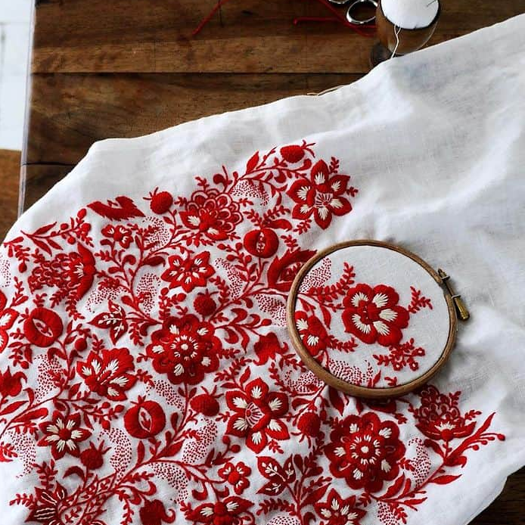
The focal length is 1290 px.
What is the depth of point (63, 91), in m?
1.260
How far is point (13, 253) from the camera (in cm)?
114.3
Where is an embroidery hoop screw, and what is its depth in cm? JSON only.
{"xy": [454, 296], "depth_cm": 110.5}
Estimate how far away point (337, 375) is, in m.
1.078
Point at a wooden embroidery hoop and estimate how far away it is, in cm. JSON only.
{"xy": [343, 383], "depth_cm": 107.2}
